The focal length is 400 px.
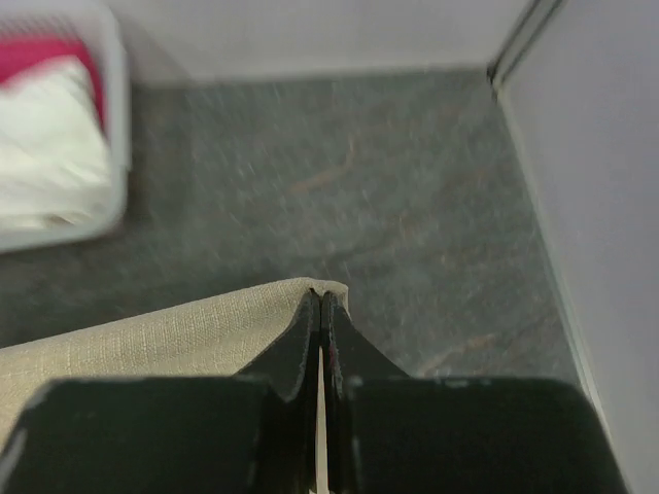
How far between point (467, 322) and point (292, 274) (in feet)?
0.669

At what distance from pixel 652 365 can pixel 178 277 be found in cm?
48.9

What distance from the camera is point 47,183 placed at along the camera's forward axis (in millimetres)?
369

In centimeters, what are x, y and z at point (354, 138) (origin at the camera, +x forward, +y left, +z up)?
(51.0, -3.4, 13.9)

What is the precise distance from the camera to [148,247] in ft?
1.460

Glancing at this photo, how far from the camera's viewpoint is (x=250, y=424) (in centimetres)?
3.3

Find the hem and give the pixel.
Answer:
(154, 334)

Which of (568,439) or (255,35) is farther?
(255,35)

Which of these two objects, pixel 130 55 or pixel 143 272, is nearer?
pixel 143 272

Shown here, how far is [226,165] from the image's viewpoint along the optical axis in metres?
0.484

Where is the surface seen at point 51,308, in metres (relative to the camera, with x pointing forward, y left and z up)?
(0.417, 0.289, -0.063)

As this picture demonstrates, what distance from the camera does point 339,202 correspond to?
1.581ft

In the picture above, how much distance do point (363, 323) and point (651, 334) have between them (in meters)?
0.280

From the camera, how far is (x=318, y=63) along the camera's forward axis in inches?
20.91

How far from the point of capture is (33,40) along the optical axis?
41.1 cm

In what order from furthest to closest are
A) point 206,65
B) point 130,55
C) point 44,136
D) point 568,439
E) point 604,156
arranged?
point 206,65 → point 130,55 → point 604,156 → point 44,136 → point 568,439

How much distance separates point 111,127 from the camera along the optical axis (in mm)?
372

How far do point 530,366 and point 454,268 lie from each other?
136 mm
